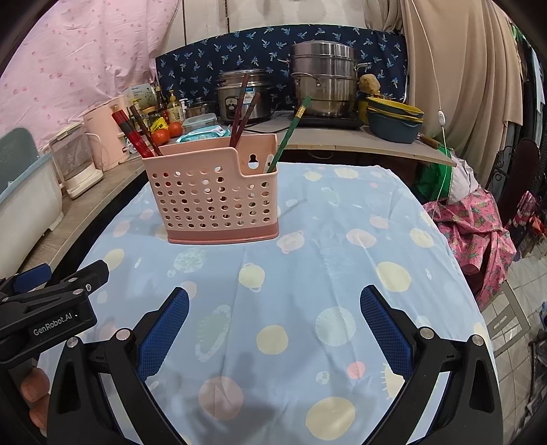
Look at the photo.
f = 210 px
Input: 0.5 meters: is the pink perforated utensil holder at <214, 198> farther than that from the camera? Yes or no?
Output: No
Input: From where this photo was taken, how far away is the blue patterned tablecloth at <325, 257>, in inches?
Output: 11.3 inches
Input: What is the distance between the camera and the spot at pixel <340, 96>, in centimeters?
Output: 67.1 centimeters
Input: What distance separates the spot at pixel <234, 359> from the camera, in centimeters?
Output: 18.8 centimeters
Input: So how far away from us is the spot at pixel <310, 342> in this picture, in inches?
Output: 7.9 inches
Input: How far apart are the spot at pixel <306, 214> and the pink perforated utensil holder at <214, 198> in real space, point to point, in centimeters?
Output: 16.4 centimeters
